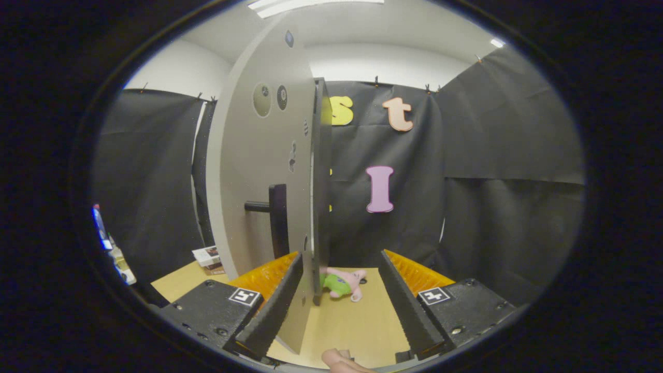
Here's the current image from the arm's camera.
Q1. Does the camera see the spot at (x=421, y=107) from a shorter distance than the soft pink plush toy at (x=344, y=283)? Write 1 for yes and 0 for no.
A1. 0

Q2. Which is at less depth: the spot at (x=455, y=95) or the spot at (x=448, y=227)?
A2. The spot at (x=455, y=95).

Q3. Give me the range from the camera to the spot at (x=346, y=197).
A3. Around 999 millimeters.

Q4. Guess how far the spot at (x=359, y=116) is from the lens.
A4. Around 954 millimeters.

